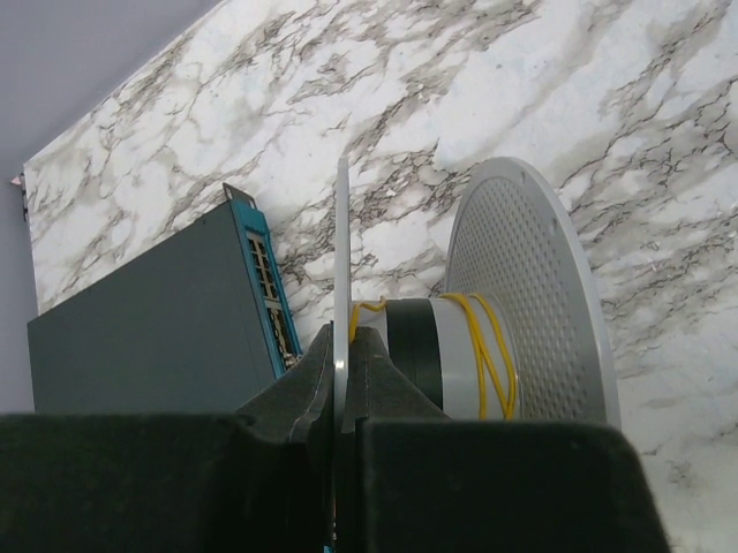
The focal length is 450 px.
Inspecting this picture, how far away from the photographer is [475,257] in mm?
201

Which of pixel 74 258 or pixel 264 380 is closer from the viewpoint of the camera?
pixel 264 380

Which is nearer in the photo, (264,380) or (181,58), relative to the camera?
(264,380)

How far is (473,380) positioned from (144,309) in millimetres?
346

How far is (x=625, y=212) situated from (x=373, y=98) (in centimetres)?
22.7

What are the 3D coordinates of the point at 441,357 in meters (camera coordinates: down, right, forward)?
(0.028, 0.025, 0.166)

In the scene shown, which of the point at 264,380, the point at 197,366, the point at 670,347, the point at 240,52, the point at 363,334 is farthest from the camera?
the point at 240,52

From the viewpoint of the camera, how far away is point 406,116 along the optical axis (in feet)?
1.25

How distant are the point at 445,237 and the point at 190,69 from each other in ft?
1.20

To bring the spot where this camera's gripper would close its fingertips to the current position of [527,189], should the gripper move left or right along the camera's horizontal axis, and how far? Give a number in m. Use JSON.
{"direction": "right", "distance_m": 0.058}

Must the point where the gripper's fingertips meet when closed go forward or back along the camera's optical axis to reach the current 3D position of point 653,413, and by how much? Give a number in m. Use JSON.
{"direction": "forward", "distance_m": 0.129}

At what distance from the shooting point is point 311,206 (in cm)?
40.5

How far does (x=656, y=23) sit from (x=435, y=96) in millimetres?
161

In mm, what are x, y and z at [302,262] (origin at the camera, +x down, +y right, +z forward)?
(-18, -61, 400)

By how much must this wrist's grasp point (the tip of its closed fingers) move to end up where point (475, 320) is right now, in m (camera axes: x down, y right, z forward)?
(-0.004, 0.046, 0.024)

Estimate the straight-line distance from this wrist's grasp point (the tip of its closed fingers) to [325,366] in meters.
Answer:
0.04

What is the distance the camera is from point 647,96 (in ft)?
1.01

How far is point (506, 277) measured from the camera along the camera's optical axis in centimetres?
16.9

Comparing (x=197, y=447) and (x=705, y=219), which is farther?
(x=705, y=219)

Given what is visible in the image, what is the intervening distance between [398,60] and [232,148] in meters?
0.19

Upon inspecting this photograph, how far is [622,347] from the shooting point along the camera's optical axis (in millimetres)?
291

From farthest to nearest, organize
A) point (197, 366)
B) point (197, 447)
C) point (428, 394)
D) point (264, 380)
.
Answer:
1. point (197, 366)
2. point (264, 380)
3. point (428, 394)
4. point (197, 447)

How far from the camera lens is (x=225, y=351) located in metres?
0.36

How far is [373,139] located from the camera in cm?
39.1

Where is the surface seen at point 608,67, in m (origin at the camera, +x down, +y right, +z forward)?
(-0.155, 0.170, 0.322)

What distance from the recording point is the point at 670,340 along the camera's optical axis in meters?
0.28

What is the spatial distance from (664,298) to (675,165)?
0.293 ft
